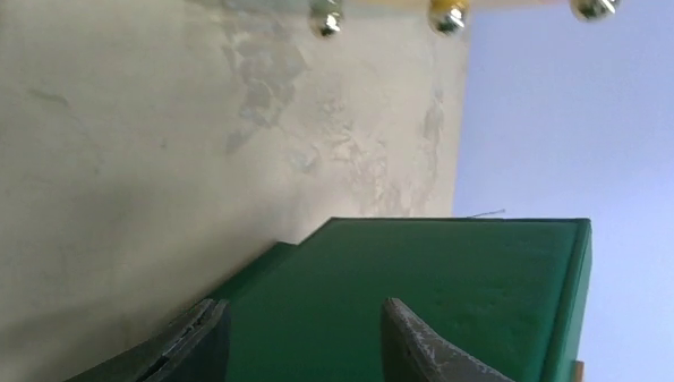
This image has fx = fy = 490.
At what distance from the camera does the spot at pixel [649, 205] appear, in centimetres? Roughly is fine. 72 centimetres.
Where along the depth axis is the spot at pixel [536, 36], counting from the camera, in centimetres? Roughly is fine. 78 centimetres.
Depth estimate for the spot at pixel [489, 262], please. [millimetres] 268 millimetres.
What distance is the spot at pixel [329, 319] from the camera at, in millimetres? 251 millimetres.
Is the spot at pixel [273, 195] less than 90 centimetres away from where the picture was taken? Yes.
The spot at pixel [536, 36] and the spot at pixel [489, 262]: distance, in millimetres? 628 millimetres.
